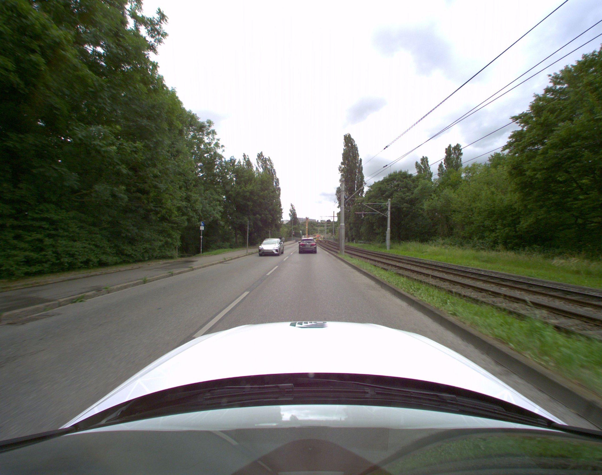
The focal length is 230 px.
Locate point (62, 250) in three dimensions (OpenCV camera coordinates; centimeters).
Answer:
(-826, 49, 768)

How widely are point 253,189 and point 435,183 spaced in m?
28.4

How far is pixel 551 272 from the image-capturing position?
11.7 meters

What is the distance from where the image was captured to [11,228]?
714cm

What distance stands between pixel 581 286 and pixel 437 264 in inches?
319

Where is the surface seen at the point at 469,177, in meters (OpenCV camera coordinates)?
(25.05, -8.88, 34.29)

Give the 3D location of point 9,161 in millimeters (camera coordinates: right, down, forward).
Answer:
(-8849, -2222, 6750)

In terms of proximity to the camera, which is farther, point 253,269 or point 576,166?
point 576,166

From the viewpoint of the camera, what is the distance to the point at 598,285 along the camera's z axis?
9.46 m

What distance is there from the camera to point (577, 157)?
12.4 meters

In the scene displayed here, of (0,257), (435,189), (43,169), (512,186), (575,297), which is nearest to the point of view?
(0,257)

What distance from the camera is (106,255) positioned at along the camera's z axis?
9.78m

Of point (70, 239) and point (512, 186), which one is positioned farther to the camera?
point (512, 186)

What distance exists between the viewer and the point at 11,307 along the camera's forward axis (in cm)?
472

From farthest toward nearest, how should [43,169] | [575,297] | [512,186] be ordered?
[512,186] > [575,297] > [43,169]

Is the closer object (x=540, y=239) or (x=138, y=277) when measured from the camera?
(x=138, y=277)

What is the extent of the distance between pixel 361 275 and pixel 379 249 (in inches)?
980

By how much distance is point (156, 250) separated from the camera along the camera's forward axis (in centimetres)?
1247

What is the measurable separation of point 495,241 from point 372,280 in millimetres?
20353

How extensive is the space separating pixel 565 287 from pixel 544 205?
946 cm

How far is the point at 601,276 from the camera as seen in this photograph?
33.3 feet

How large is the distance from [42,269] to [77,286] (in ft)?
6.62

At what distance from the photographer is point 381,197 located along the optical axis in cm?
3612
